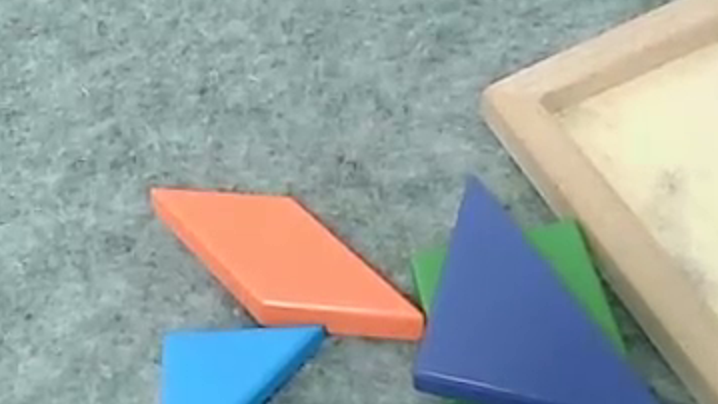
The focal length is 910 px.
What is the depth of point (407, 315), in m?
0.18
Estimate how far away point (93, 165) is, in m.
0.21
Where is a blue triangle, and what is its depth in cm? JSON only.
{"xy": [227, 389], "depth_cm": 17.9}
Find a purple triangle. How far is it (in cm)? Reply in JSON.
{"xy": [527, 345], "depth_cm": 16.5}
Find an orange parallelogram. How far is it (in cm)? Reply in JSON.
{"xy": [285, 259], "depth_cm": 19.0}
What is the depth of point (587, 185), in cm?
18.8
